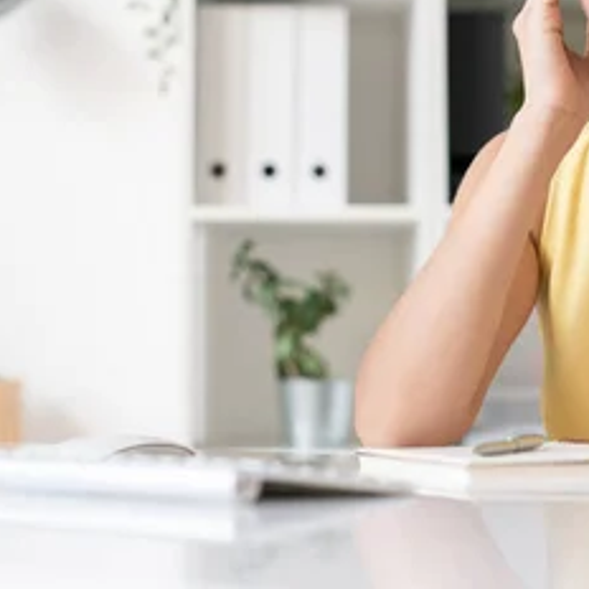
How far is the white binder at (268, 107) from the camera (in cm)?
279.1
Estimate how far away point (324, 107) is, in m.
2.801
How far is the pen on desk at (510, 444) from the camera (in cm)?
107.5
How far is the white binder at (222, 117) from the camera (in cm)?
278.3
